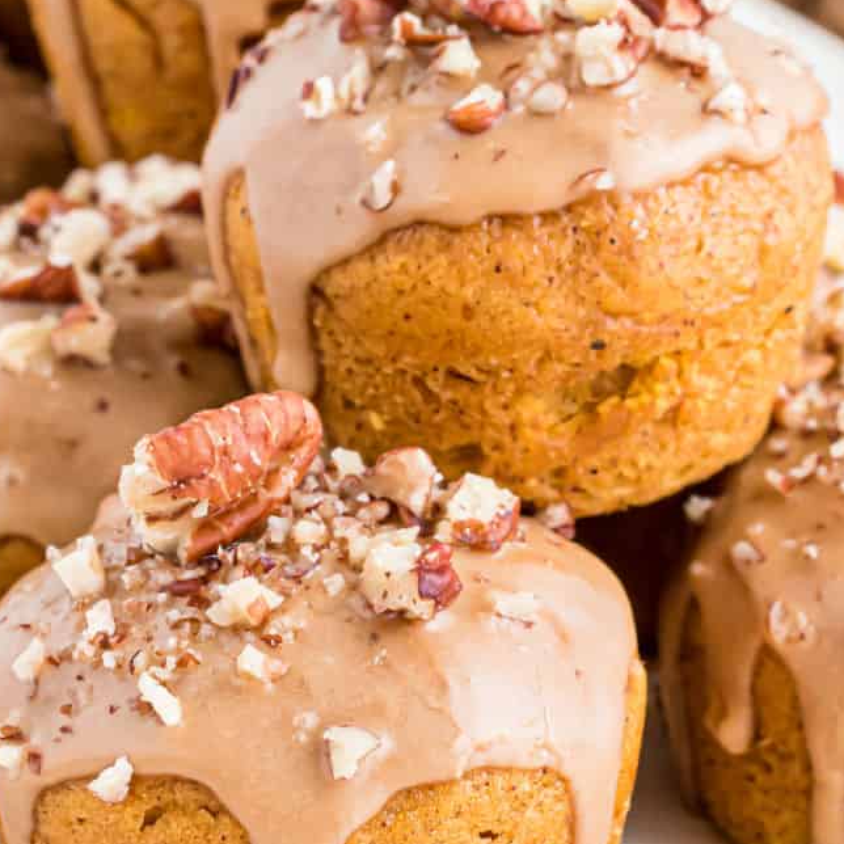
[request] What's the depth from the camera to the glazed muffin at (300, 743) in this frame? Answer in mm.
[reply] 351 mm.
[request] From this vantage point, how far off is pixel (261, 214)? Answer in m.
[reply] 0.373 m.
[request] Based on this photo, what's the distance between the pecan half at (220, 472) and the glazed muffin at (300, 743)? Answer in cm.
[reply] 2.4 cm.
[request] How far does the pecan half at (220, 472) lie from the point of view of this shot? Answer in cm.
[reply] 35.9 cm.
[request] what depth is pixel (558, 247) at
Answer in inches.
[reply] 14.4 in.
